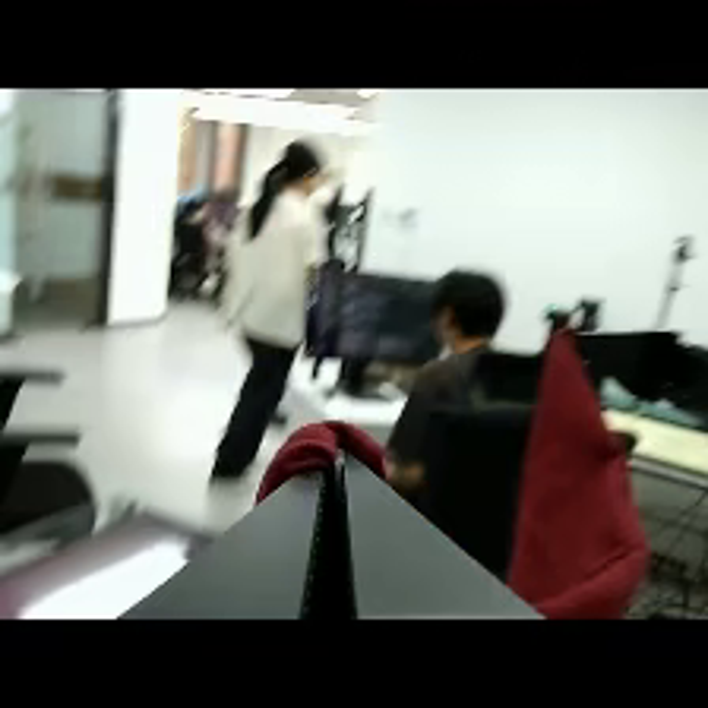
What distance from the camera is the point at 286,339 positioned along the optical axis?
279.8 centimetres

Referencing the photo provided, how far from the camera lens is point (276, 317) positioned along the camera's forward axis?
2.763 m

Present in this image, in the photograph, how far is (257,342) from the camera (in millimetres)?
2814

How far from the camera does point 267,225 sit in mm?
2676

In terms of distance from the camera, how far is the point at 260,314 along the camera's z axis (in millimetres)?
2765

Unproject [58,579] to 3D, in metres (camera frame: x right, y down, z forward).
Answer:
(-0.417, 0.328, 1.163)

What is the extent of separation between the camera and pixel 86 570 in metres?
1.205

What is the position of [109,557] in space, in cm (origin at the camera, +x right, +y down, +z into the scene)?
(-36.7, 31.8, 125.9)

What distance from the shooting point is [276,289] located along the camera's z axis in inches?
107.37

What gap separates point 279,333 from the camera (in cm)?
278.2

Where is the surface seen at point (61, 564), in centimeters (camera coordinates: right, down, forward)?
(-42.8, 31.6, 121.0)

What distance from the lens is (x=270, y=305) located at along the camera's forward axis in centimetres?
274.8
